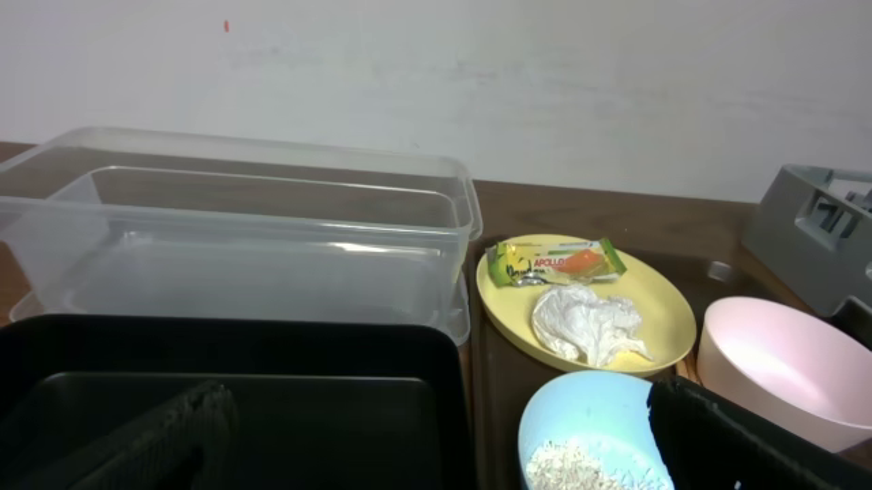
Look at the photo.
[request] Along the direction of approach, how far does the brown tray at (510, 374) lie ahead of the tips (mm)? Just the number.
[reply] 178
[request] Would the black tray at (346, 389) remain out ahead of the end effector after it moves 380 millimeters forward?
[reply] no
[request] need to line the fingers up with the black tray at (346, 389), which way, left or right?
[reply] left
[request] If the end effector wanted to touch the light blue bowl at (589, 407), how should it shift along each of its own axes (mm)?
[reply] 97 right, 147 down, 140 forward
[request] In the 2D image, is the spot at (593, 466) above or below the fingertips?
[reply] below
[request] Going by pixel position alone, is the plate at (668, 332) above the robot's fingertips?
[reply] yes
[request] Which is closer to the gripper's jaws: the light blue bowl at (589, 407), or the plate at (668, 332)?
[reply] light blue bowl
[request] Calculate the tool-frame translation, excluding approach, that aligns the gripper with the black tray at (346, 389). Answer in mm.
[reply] 62 left, 144 down
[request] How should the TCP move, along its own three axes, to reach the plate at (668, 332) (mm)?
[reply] 195 right, 158 down, 234 forward
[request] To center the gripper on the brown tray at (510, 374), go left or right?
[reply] right
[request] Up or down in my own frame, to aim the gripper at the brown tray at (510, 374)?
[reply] down
